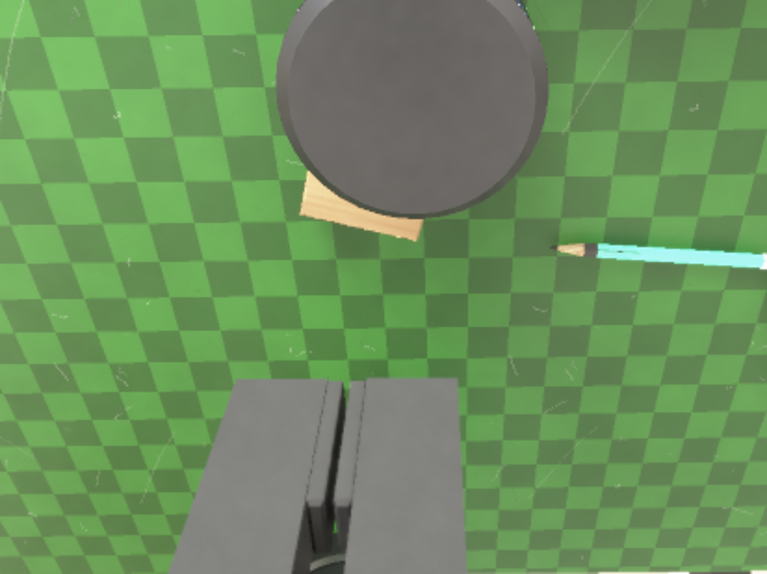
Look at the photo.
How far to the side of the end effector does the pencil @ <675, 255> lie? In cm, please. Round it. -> right 13 centimetres
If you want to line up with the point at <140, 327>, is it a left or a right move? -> left
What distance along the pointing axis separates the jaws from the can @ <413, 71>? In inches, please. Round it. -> 4 inches
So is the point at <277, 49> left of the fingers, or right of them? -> left
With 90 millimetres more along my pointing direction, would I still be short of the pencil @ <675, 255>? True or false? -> true
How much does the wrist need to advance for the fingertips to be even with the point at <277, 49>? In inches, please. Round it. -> 9 inches
